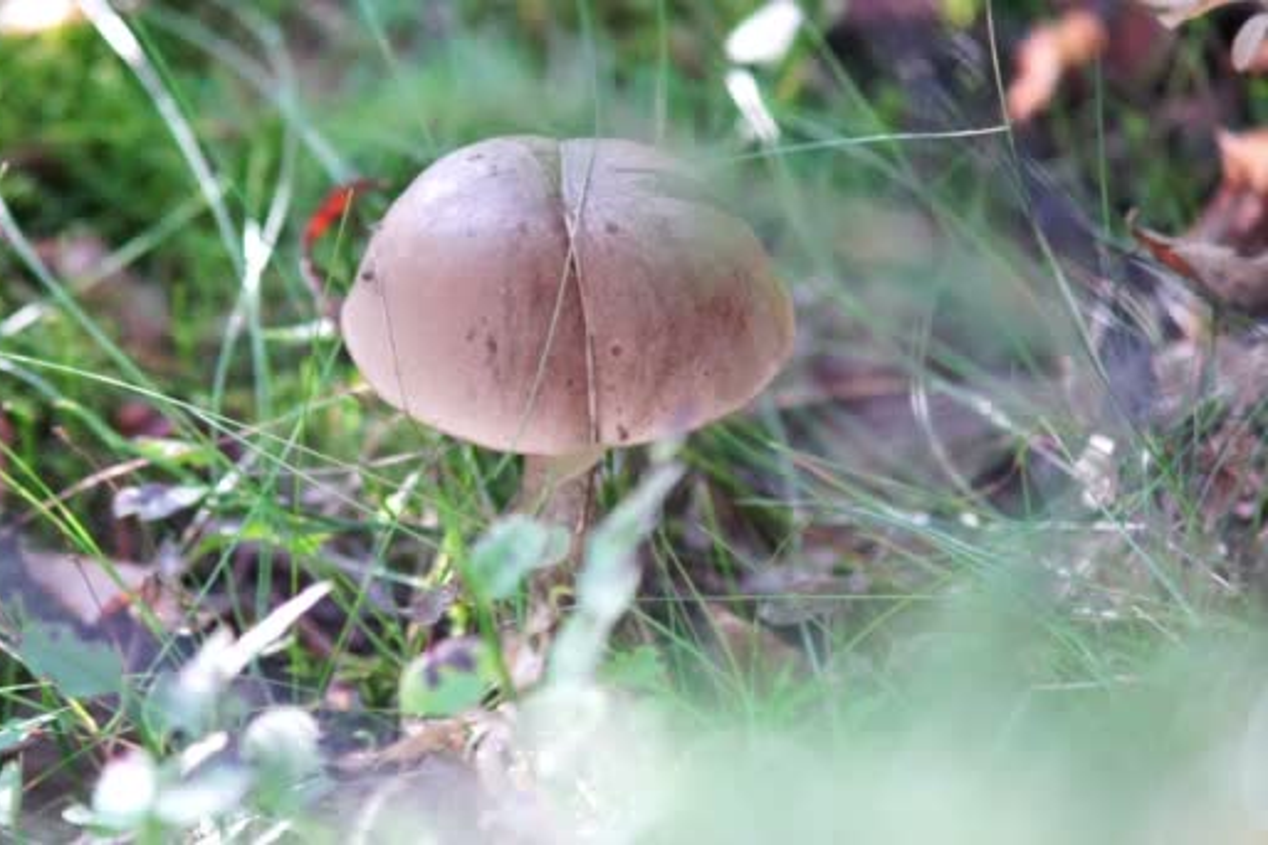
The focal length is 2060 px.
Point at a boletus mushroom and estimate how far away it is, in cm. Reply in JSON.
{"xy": [564, 305], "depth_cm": 32.1}
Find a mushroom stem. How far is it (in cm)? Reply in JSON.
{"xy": [559, 507], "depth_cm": 37.2}
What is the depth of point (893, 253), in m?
0.483
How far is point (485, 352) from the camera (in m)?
0.321
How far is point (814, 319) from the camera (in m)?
0.482
